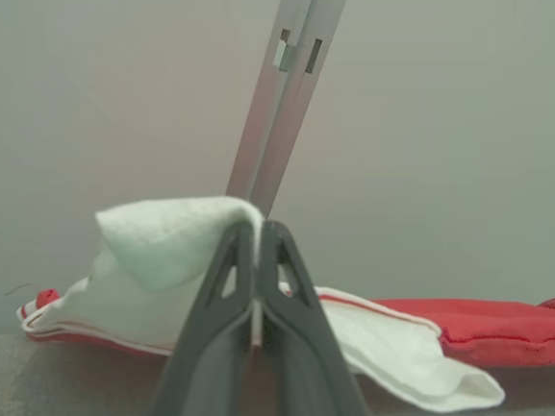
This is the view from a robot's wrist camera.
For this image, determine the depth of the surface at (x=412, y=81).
about 0.530m
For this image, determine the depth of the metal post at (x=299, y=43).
about 0.461m
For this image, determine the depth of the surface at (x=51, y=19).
about 0.369m
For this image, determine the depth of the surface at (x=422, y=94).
about 0.541m
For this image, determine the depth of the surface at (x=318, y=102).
about 0.500m
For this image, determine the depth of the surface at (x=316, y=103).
about 0.500m
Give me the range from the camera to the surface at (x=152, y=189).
about 0.463m
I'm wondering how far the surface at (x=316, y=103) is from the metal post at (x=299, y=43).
about 0.066m
